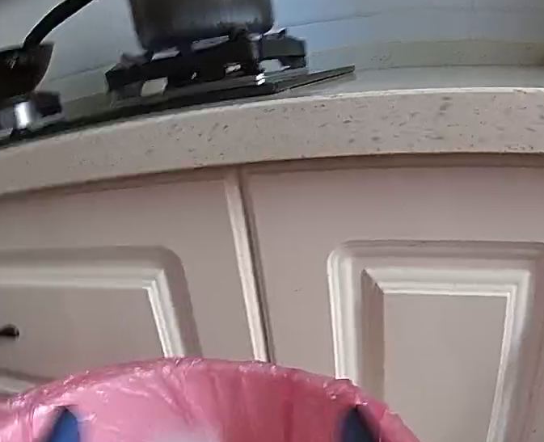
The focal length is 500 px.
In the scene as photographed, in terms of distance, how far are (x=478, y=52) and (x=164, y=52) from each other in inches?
21.07

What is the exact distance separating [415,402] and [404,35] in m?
0.656

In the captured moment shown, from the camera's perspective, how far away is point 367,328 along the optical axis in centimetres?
38.2

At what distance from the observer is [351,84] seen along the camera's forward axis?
392mm

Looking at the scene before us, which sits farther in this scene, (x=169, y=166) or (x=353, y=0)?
(x=353, y=0)

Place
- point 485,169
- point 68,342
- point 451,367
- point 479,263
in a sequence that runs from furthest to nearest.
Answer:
1. point 68,342
2. point 451,367
3. point 479,263
4. point 485,169

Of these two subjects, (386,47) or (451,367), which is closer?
(451,367)

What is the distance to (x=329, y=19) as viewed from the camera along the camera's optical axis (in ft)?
2.795

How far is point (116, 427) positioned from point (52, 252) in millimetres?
247

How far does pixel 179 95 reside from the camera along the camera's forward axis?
518mm

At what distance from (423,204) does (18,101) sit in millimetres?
724

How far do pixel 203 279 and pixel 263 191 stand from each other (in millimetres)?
97

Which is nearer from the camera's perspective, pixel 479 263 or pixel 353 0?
pixel 479 263

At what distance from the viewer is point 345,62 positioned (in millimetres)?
870

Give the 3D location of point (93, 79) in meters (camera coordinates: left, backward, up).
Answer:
(0.383, -1.025, 0.323)

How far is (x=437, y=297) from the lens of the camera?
353 millimetres

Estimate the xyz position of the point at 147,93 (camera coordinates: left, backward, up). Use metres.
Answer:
(0.153, -0.607, 0.165)

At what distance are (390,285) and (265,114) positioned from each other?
0.508 feet

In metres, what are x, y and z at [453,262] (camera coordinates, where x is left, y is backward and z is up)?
(-0.132, -0.345, -0.026)

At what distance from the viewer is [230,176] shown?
14.57 inches

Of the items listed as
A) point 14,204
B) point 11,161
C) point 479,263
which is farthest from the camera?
point 14,204

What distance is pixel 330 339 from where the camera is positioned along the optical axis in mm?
394

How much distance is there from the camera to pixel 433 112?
0.284m
